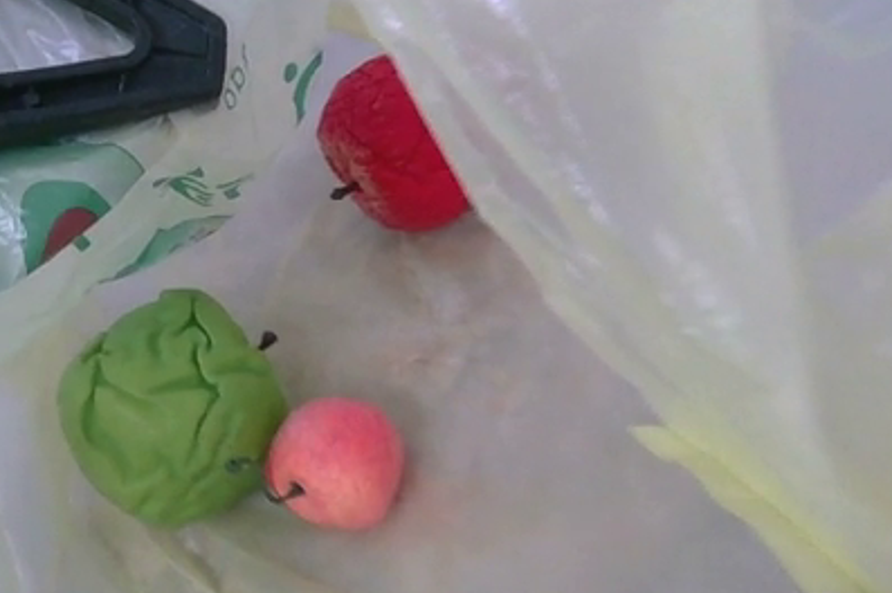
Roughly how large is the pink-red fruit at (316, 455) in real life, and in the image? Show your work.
Physical span ≈ 4.1 cm
Opposite edges: (270, 442), (400, 481)
Apparent span = sqrt((400 - 270)^2 + (481 - 442)^2) = 136 px
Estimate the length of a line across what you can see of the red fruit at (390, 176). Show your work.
Physical span ≈ 6.6 cm
Opposite edges: (337, 82), (422, 233)
Apparent span = sqrt((422 - 337)^2 + (233 - 82)^2) = 173 px
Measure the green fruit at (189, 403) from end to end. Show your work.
Physical span ≈ 6.6 cm
Opposite edges: (83, 472), (267, 354)
Apparent span = sqrt((267 - 83)^2 + (472 - 354)^2) = 219 px
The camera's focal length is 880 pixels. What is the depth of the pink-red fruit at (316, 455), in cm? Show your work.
Depth = focal length * physical span / apparent span = 880 * 4.1 / 136 = 26.5 cm
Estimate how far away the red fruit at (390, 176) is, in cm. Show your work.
Depth = focal length * physical span / apparent span = 880 * 6.6 / 173 = 33.6 cm
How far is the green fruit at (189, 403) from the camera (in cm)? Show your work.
Depth = focal length * physical span / apparent span = 880 * 6.6 / 219 = 26.5 cm
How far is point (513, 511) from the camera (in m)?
0.267
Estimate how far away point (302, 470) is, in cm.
26.1
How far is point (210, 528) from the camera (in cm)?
30.2
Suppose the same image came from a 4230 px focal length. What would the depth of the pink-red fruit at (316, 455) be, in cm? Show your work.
Depth = focal length * physical span / apparent span = 4230 * 4.1 / 136 = 127.5 cm
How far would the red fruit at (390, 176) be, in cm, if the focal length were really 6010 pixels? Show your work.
Depth = focal length * physical span / apparent span = 6010 * 6.6 / 173 = 229.3 cm
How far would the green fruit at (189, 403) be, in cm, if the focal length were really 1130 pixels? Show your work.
Depth = focal length * physical span / apparent span = 1130 * 6.6 / 219 = 34.1 cm
